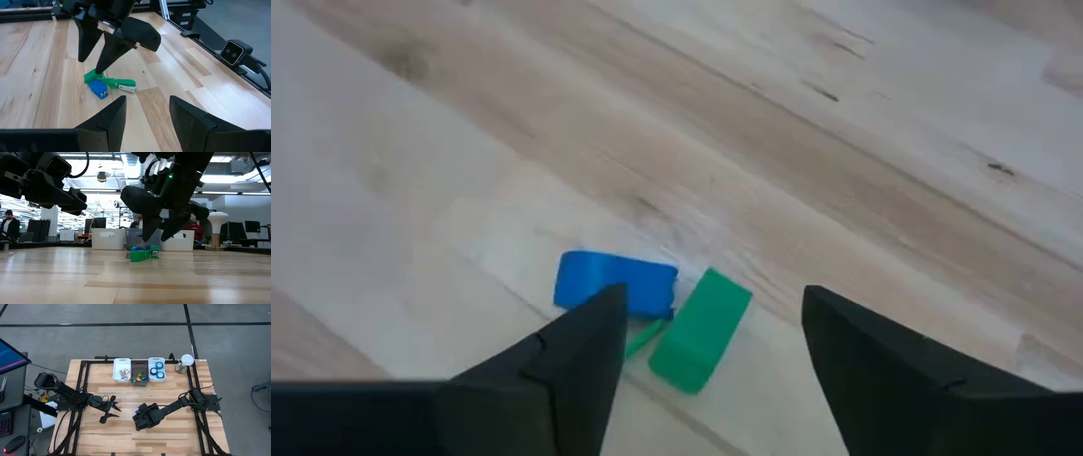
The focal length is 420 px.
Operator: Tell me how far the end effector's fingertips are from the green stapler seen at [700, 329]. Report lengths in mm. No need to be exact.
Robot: Roughly 18 mm
